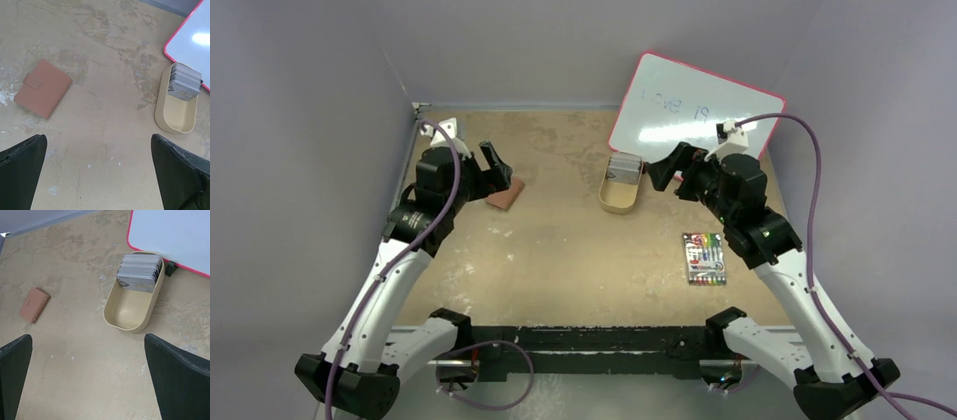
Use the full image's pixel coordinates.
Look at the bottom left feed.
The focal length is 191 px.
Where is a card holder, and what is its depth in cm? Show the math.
Location: (34, 304)
Opposite edges: (24, 319), (42, 289)
Size in the image = sqrt((42 - 24)^2 + (319 - 289)^2) = 35 px
True size: about 11.2 cm
Depth = focal length * true size / size in the image = 191 * 11.2 / 35 = 61.1 cm
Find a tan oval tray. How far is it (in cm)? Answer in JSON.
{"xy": [128, 313], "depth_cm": 46.0}
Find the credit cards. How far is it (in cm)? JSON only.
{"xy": [139, 273], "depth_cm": 41.2}
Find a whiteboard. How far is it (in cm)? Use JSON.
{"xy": [203, 240], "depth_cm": 35.5}
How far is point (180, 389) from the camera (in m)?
0.090
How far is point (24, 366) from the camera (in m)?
0.130
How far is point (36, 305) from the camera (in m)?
0.600
